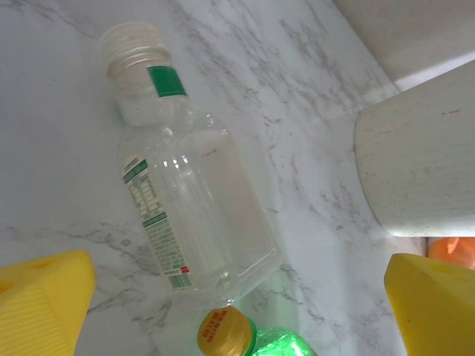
1. From which side should air be blown at the white cap at (x=128, y=38) to move it toward the photo's middle, left or right?
left
2. Between the white cap at (x=128, y=38) and the bottle at (x=213, y=241), which has the smaller pixel column number, counting from the image's left edge: the bottle at (x=213, y=241) or the white cap at (x=128, y=38)?
the white cap
